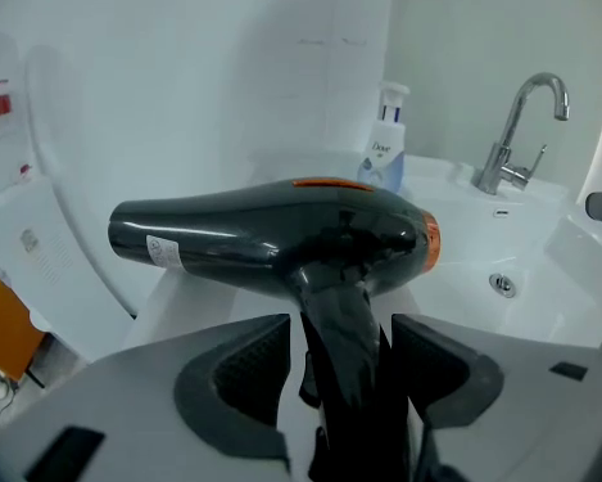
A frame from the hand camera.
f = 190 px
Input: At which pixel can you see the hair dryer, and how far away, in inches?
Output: (276, 235), 4.1 inches
